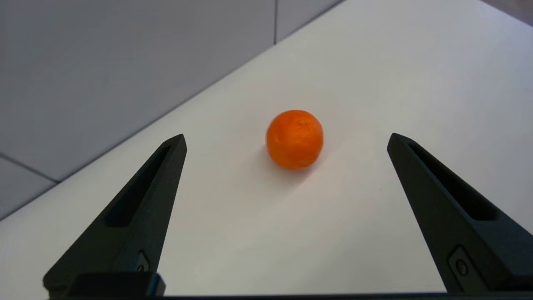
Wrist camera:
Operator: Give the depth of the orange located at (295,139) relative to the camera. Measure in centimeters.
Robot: 31.9 centimeters.
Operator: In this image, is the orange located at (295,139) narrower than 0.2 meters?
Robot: Yes.
